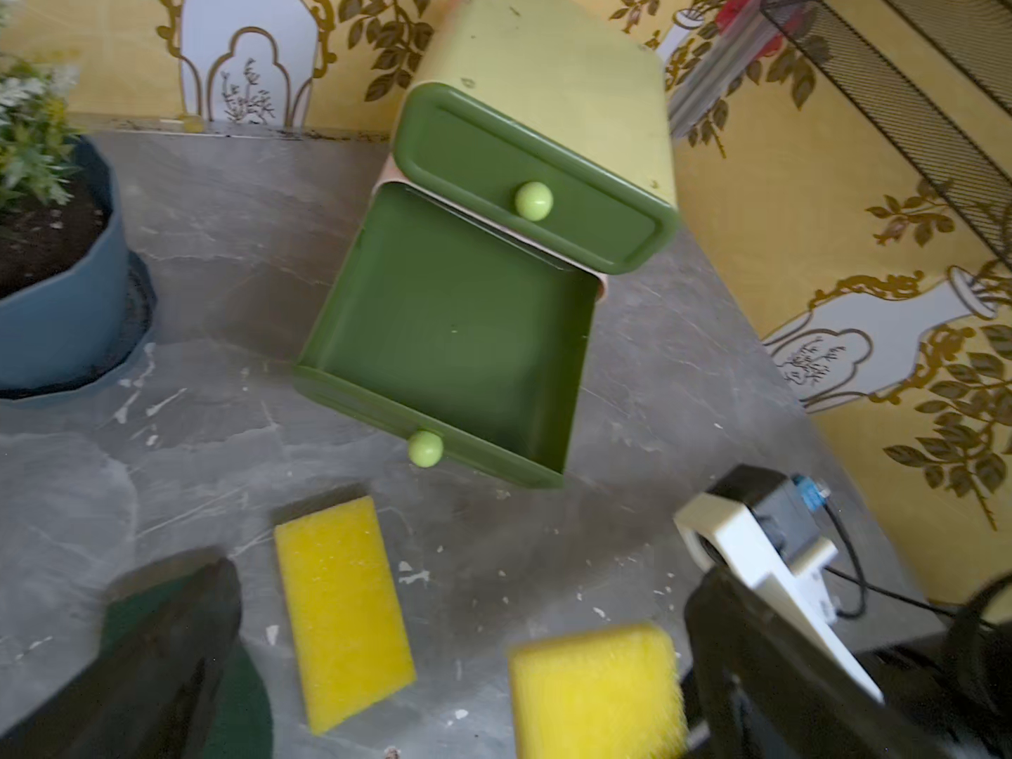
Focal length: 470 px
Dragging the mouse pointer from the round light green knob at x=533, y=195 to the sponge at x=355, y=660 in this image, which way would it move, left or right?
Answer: Left.
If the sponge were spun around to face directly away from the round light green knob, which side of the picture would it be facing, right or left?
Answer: Left.
